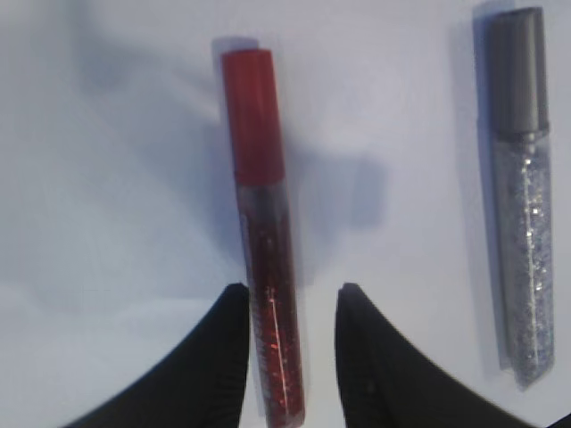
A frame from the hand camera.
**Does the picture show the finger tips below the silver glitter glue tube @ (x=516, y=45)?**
yes

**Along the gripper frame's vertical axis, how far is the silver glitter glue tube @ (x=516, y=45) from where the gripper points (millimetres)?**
up: 69 millimetres

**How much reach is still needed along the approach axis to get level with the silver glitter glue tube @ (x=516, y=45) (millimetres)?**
about 16 millimetres

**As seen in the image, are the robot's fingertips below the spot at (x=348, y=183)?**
yes

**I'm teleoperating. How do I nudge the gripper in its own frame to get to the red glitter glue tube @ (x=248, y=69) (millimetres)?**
left: 11 millimetres; up: 64 millimetres; forward: 6 millimetres

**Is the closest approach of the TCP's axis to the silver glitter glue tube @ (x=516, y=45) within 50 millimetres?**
no

